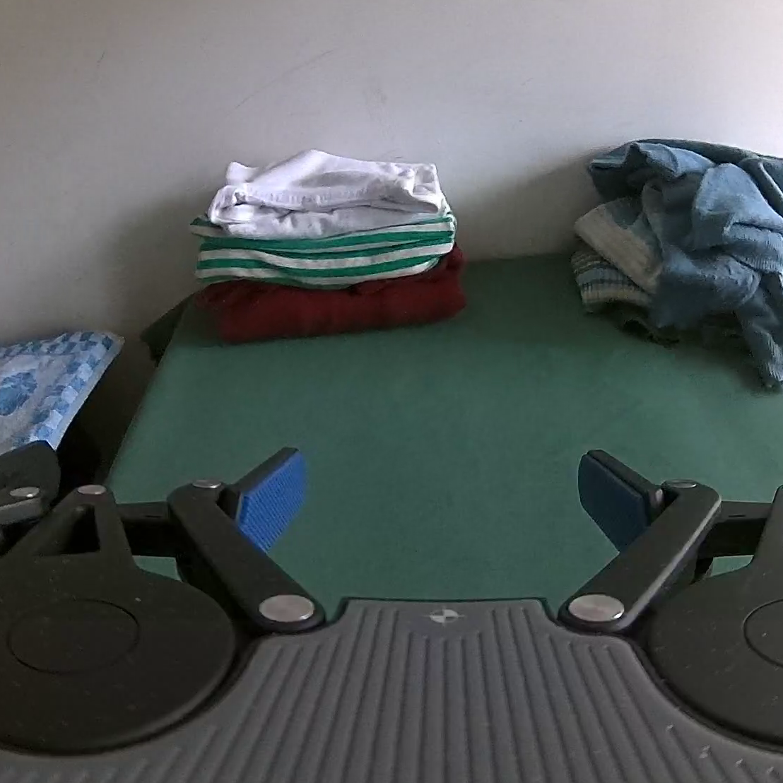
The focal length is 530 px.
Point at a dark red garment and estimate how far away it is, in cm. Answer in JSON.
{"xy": [247, 309], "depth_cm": 50.4}
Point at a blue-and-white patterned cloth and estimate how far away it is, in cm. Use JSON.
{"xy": [23, 392], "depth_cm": 46.6}
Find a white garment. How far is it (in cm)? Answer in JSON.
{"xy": [318, 194], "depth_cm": 46.3}
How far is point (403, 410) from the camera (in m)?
0.445
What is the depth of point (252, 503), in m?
0.093
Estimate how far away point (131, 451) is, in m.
0.393
